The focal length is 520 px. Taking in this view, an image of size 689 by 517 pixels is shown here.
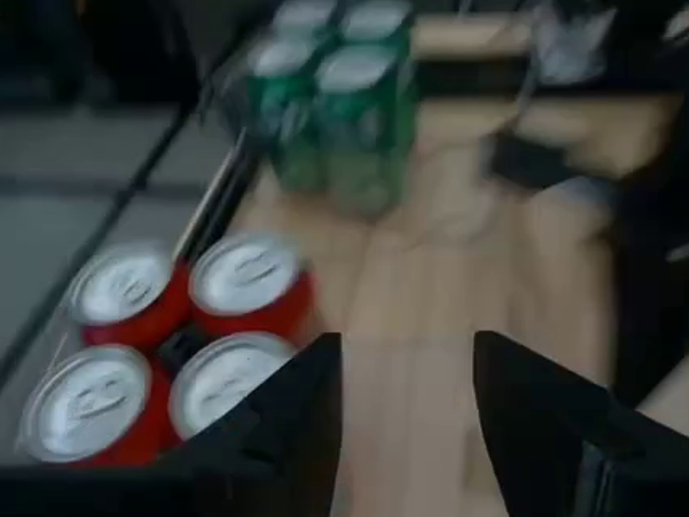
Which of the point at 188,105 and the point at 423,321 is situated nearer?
the point at 423,321

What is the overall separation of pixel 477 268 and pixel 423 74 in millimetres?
269

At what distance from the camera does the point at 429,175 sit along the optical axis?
1.518ft

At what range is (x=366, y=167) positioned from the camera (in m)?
0.41

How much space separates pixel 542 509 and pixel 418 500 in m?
0.23

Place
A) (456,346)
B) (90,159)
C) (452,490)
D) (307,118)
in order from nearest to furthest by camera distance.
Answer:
(452,490) → (456,346) → (307,118) → (90,159)

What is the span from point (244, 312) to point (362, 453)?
13.2 centimetres

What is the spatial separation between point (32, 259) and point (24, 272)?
0.05m

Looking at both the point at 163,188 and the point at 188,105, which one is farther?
the point at 188,105

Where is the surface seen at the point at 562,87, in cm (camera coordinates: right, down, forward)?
(21.8, -17.1, 51.6)

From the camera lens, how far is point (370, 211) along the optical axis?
442mm

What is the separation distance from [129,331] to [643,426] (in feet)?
0.73

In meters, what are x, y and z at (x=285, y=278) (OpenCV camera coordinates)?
(-0.027, 0.009, 0.242)

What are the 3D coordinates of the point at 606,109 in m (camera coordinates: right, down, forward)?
(0.246, -0.140, 0.483)

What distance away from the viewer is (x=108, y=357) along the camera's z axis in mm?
225

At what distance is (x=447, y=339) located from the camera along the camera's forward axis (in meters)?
0.35

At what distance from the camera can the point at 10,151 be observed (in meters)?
2.19

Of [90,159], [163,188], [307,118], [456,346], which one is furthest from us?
[90,159]

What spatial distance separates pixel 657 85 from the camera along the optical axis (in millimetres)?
484

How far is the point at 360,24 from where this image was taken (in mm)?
397

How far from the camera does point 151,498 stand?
0.117 feet

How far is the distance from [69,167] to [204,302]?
210.3 centimetres
